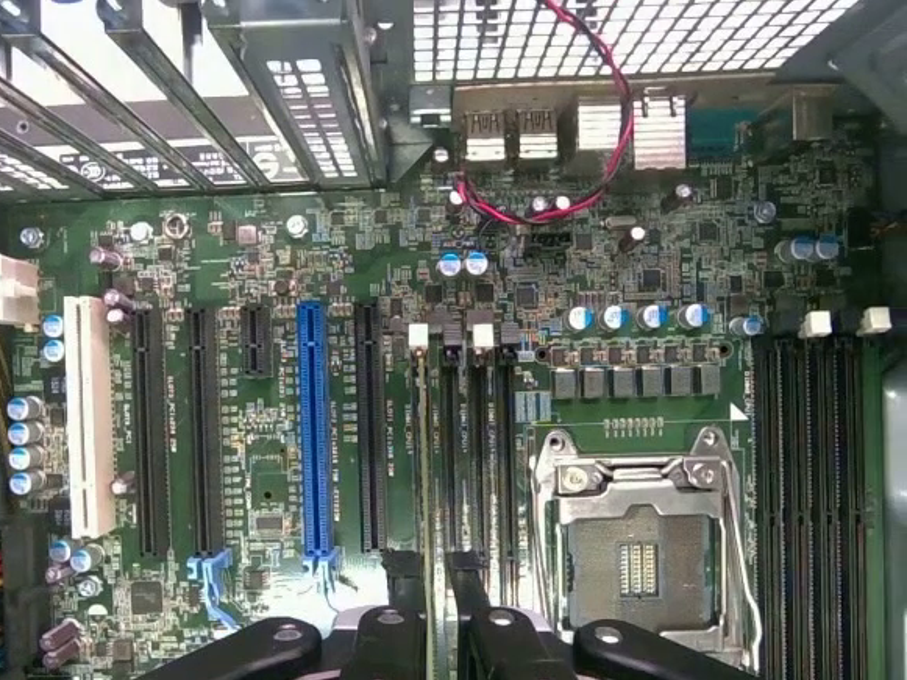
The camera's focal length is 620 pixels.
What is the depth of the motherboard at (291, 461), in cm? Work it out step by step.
True size ≈ 27.1 cm
Edges: (21, 489), (758, 415)
Apparent size = √((758 - 21)² + (489 - 415)²) = 741 px
Distance = focal length × true size / apparent size = 620 × 27.1 / 741 = 22.7 cm
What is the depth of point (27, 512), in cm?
23.0
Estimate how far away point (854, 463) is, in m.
0.222
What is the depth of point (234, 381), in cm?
22.9
